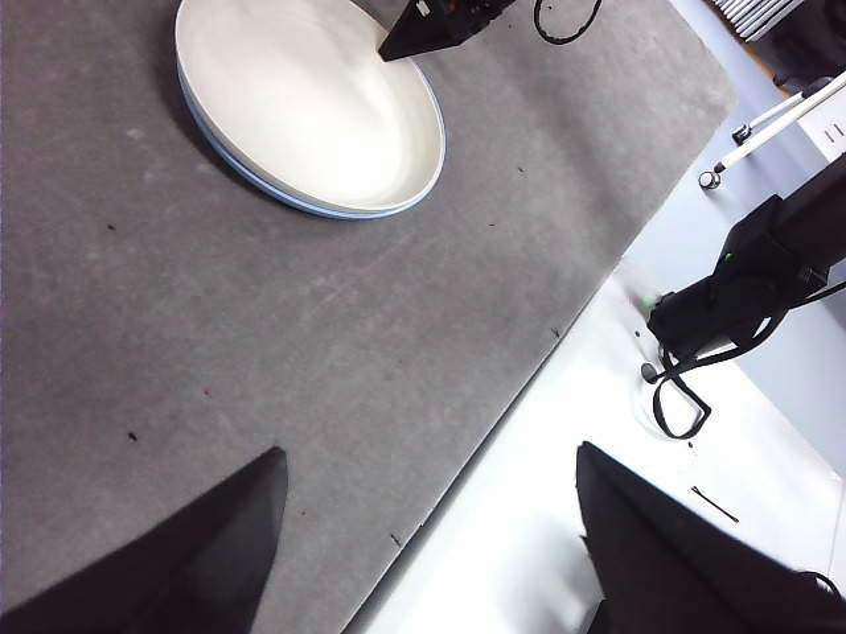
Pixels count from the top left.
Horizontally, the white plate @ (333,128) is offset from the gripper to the left.
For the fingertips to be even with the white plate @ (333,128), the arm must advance 0.370m.
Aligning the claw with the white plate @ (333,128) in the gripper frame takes 0.076m left and 0.046m up.
